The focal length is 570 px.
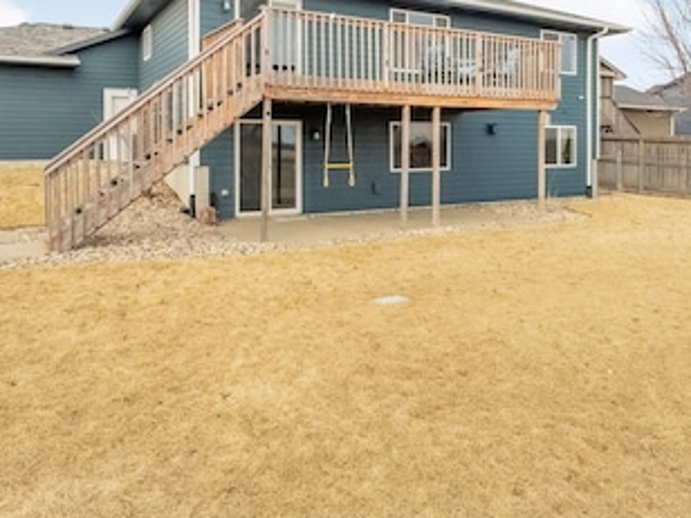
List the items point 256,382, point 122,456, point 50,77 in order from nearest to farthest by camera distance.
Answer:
point 122,456, point 256,382, point 50,77

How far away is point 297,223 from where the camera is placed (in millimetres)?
11716

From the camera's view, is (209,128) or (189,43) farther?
(189,43)

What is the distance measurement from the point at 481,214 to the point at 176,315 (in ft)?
28.4

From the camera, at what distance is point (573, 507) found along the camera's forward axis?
3.12m

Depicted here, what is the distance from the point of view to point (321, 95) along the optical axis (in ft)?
31.0

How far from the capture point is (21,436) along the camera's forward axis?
386cm

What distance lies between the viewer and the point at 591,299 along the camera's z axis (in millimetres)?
6668

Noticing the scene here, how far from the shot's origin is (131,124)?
9.06m

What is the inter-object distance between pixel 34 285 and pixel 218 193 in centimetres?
485

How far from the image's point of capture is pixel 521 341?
5425mm

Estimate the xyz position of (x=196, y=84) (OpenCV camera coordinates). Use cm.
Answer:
(-264, -313, 982)

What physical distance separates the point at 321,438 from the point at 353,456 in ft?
0.93

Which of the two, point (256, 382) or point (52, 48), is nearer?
point (256, 382)

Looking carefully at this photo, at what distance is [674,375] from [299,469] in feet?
10.2

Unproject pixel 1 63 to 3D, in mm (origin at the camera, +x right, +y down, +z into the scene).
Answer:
(-9285, -5315, 14969)

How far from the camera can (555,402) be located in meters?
4.28

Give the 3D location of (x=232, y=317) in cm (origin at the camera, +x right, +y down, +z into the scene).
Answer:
(-116, 54, 615)

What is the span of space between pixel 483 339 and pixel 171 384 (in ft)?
8.95

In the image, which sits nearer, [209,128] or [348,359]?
[348,359]

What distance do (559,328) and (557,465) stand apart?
247cm

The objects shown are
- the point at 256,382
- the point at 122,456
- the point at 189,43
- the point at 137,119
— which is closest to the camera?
the point at 122,456

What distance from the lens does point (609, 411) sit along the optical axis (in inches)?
163
